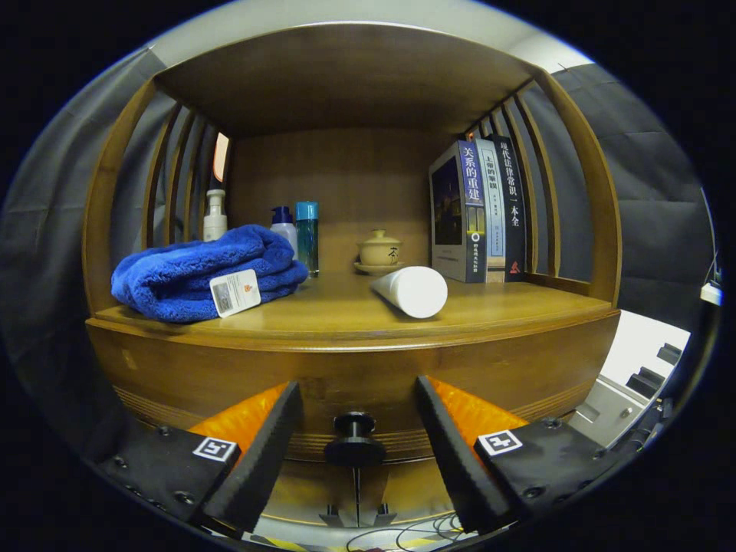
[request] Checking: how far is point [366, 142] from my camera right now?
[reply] 51.4 centimetres
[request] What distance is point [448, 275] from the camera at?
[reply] 42.2 centimetres
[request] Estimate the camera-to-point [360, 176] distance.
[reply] 52.6 centimetres
